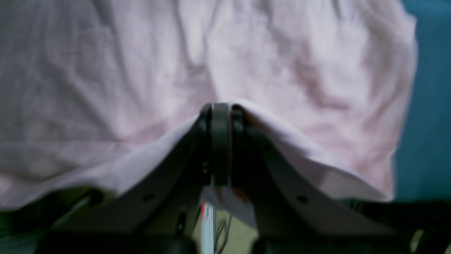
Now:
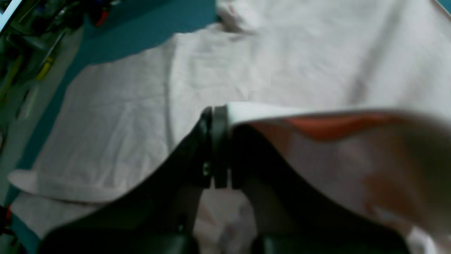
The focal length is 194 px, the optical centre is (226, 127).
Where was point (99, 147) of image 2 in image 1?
[30, 30]
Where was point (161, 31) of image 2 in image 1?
out of view
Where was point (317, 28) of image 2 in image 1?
out of view
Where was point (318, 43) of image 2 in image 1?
out of view
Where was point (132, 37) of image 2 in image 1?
out of view
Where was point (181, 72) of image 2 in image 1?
out of view
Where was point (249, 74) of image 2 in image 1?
out of view
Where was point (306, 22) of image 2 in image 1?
out of view
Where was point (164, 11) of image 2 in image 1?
out of view
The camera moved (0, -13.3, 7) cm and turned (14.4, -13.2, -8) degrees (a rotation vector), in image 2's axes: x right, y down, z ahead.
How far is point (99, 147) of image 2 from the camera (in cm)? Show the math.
Match in image 1: (30, 30)
Lens distortion: too large to triangulate
Depth ≈ 31.4 cm
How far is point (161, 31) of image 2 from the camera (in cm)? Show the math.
Match in image 1: out of view, so can't triangulate
Depth ≈ 38.7 cm
